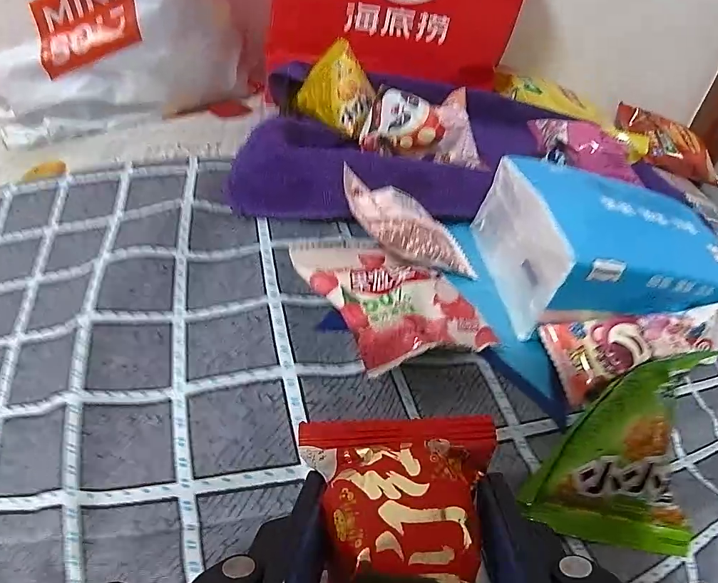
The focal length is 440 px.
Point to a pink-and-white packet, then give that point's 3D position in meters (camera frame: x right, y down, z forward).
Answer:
(627, 341), at (0.120, 0.019, 0.171)

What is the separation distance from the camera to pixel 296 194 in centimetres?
22.4

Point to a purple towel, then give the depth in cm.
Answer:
[371, 177], 22.3 cm

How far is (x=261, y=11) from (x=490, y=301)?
15.08 inches

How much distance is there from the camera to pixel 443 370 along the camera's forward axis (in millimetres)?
175

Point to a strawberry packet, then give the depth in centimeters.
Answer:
(400, 313), 15.9 centimeters

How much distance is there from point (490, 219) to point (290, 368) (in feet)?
0.445

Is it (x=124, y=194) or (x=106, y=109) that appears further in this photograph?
(x=106, y=109)

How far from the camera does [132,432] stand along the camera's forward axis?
13.5 cm

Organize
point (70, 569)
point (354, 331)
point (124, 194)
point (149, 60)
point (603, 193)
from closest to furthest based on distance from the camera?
1. point (70, 569)
2. point (354, 331)
3. point (603, 193)
4. point (124, 194)
5. point (149, 60)

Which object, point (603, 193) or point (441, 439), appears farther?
point (603, 193)

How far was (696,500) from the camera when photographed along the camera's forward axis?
0.428 ft

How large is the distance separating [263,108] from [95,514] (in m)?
0.356

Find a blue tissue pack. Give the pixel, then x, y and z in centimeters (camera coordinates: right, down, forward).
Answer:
(604, 246), at (10.3, -2.3, 16.7)

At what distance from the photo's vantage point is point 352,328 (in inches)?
6.21

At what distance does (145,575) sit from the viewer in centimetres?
9.7

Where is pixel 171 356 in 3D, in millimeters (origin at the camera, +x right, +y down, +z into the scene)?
(-74, 23, 161)

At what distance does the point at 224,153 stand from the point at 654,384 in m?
0.288

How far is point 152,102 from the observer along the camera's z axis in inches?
13.09

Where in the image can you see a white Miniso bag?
[84,26]

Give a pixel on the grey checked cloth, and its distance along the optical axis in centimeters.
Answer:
[56, 376], 14.5 centimeters

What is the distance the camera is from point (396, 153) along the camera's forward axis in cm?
25.8

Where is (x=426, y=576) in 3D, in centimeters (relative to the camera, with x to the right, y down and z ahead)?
(1.3, 5.9, 7.6)
